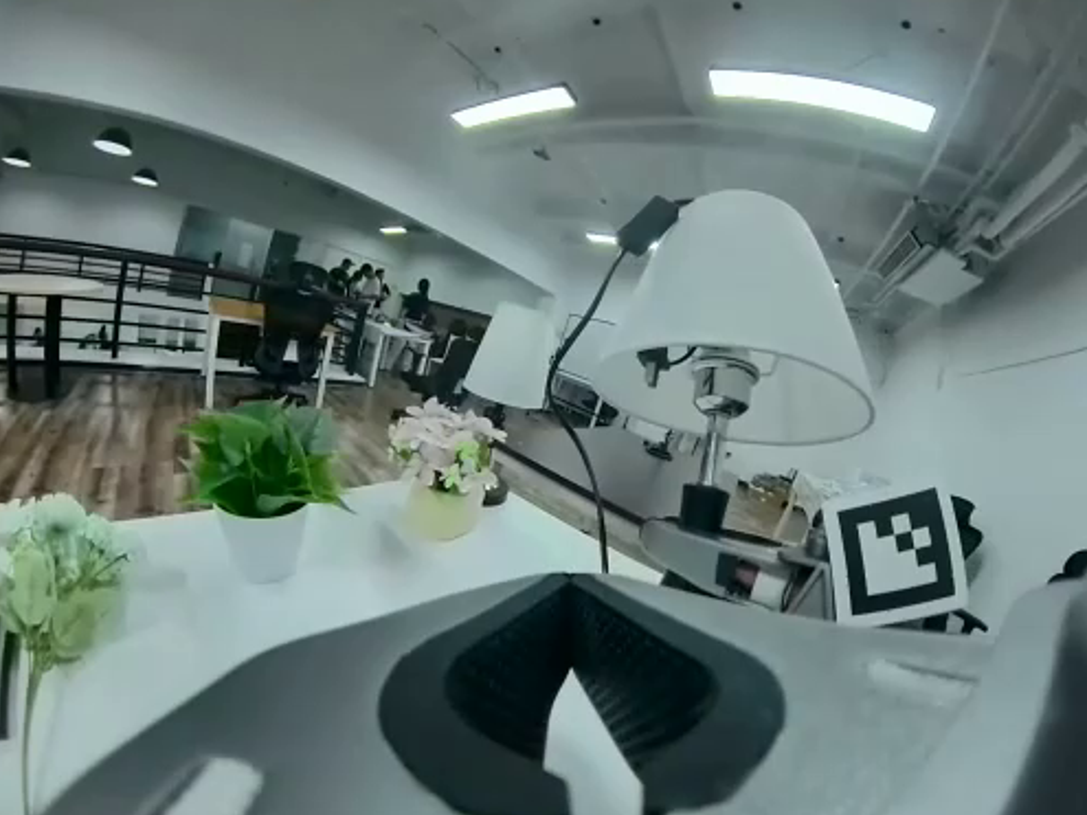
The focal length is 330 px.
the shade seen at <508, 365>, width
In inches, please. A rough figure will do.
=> 5
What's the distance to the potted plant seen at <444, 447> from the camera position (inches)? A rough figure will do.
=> 16
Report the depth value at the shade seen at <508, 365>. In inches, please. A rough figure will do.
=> 22
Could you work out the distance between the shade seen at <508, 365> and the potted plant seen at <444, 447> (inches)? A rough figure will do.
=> 8
